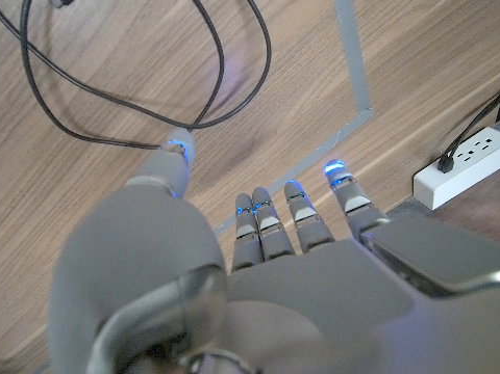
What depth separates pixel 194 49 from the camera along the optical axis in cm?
22.3

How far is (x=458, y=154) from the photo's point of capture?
46.2cm

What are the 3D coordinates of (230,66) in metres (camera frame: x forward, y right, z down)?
(0.245, -0.022, -0.115)

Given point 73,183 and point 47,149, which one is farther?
point 73,183

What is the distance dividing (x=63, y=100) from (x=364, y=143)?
0.394 metres

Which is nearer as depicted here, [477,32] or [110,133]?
[110,133]

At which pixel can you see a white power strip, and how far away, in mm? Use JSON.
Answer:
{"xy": [465, 164], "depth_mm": 449}

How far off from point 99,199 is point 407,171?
0.525 m

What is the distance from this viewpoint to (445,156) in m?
0.443

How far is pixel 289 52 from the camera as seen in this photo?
26.2 centimetres

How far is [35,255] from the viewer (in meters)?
0.280

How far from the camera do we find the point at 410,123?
1.313 feet

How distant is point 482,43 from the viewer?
358 mm

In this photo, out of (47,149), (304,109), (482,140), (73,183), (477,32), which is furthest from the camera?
(482,140)

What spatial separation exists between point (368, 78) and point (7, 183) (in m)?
0.440

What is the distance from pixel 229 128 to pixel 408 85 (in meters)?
0.255

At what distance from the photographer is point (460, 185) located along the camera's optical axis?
46.8cm

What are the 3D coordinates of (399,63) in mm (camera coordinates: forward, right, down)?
(325, 183, -141)
